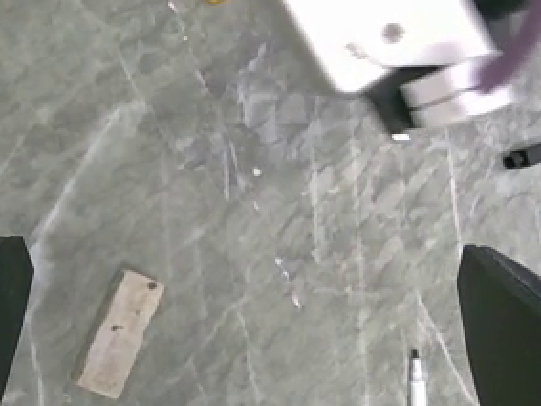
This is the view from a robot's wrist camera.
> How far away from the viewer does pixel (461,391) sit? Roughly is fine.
45 centimeters
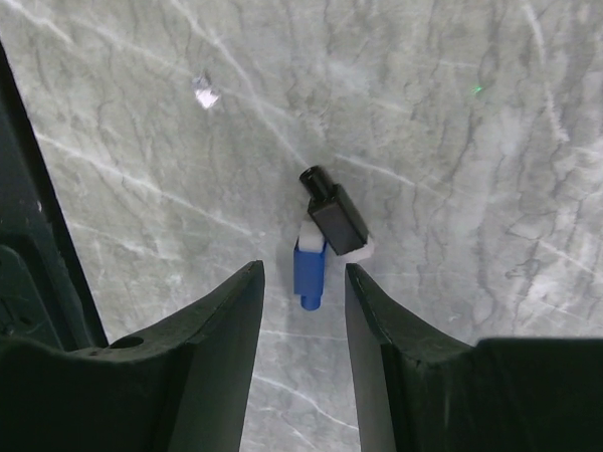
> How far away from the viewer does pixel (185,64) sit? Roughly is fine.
13 centimeters
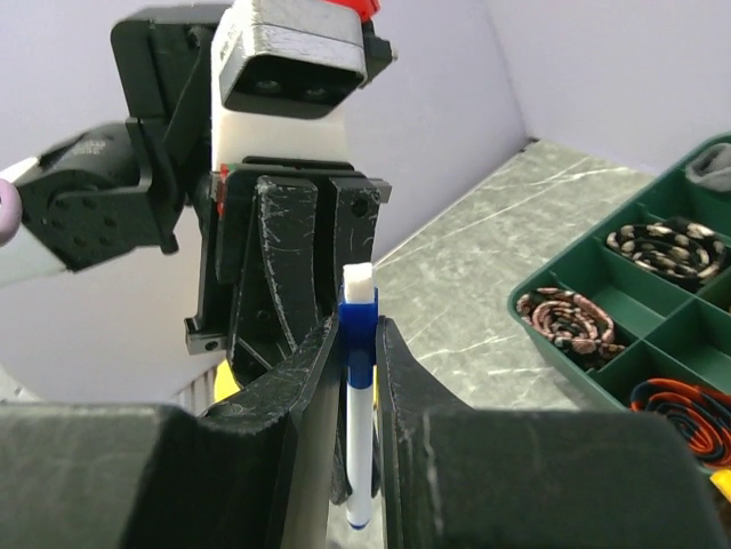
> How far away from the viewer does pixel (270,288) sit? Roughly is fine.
17 centimeters
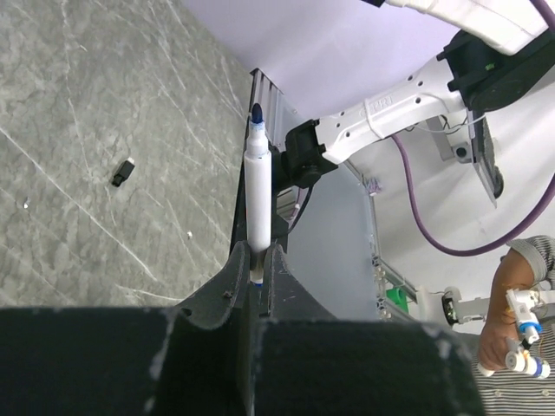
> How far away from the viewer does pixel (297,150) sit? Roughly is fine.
53 centimeters
